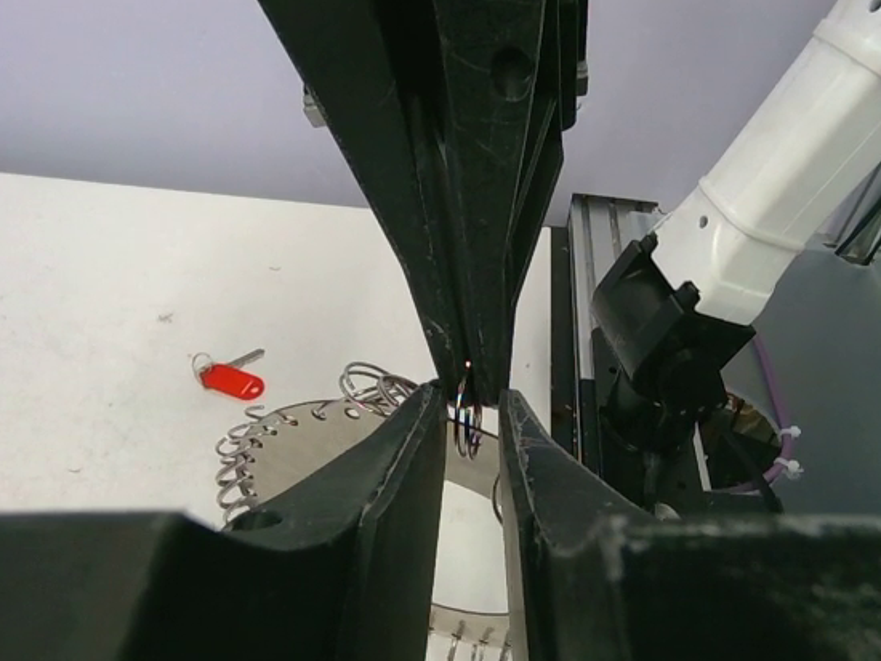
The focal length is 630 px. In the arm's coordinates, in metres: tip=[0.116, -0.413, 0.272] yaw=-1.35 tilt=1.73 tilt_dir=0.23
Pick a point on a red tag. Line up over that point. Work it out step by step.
Red tag: pixel (228, 380)
Spot straight below the gripper: (468, 399)
Gap right in the image: about -0.173 m
Gap up in the image: about 0.219 m
Image right, in the arm's axes = (cos(yaw), sin(yaw)) = (cos(-1.35), sin(-1.35)) = (0.219, -0.976)
Image up, in the arm's axes = (-sin(yaw), cos(yaw)) = (0.976, 0.219)
Move = gap right * image right + gap up * image up = -0.173 * (0.219, -0.976) + 0.219 * (0.976, 0.219) = (0.176, 0.217) m
New position = tip + move = (0.116, -0.413) + (0.176, 0.217) = (0.292, -0.196) m
Distance to move = sqrt(0.176^2 + 0.217^2) = 0.279 m
Lined up already (within 0.02 m)? 0.279 >= 0.02, so no
